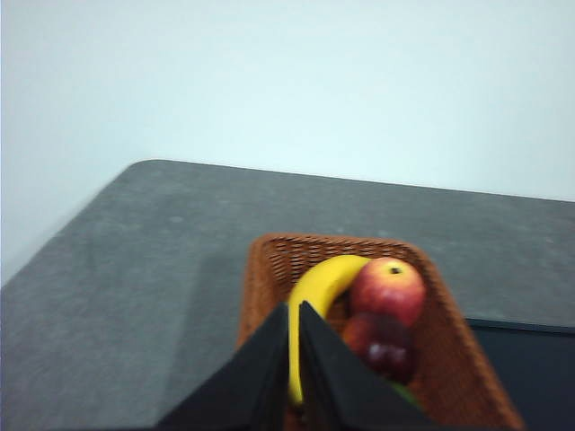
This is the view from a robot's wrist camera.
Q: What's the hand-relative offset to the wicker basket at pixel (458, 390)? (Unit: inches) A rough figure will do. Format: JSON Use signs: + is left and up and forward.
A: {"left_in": -5, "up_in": -7, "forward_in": 6}
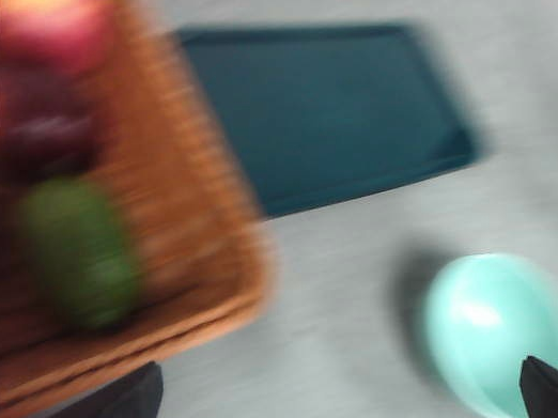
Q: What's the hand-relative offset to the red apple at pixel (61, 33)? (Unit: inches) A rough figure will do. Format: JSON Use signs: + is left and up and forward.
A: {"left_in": 6, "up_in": 4, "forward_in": 8}
